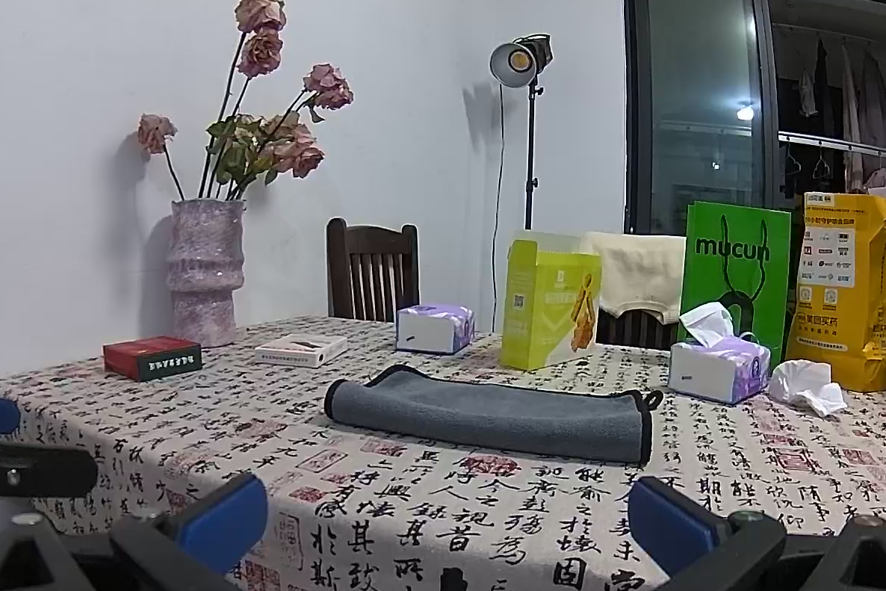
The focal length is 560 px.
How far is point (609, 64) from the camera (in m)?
2.111
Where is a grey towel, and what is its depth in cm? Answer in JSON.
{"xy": [400, 402], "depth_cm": 49.5}
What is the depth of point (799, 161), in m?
2.617
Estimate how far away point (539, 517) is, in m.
0.346
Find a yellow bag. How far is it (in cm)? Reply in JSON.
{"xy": [849, 273], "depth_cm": 70.3}
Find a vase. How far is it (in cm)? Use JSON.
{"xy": [205, 264], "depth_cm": 81.1}
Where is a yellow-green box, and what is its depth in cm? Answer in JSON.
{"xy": [553, 284], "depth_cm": 78.8}
